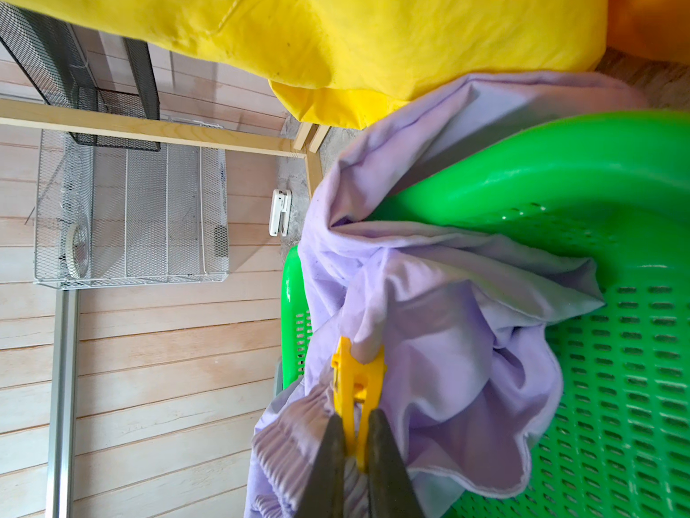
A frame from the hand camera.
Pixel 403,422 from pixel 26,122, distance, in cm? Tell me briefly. 50.5 cm
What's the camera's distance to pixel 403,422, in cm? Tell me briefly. 10.8 cm or so.
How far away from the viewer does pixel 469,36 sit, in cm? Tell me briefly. Looks like 9.6 cm.
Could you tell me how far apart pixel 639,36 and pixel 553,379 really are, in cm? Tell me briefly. I'd say 14.1 cm.
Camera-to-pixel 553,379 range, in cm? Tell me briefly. Somewhere near 13.2 cm.
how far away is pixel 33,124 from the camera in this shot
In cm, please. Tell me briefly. Roughly 36.7 cm.
